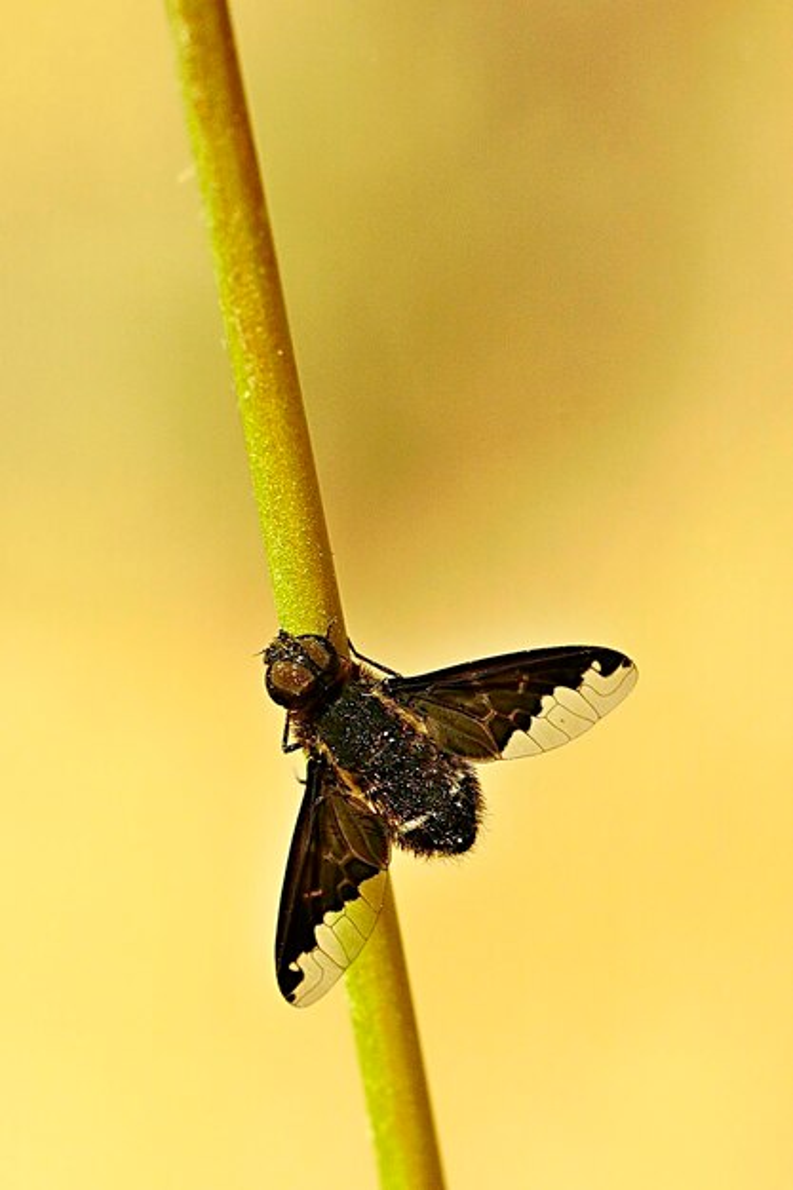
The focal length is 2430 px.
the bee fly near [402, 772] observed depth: 10.1cm
